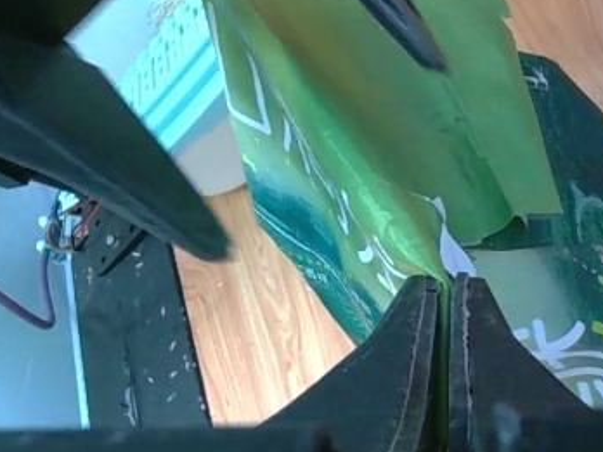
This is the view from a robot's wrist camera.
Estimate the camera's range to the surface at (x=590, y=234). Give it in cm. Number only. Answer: 19.3
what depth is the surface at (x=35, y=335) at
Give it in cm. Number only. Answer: 70.1
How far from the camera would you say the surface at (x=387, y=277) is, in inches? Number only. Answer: 6.5
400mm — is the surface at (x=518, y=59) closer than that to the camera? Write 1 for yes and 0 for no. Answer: 1
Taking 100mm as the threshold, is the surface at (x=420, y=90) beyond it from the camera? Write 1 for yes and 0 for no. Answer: 1
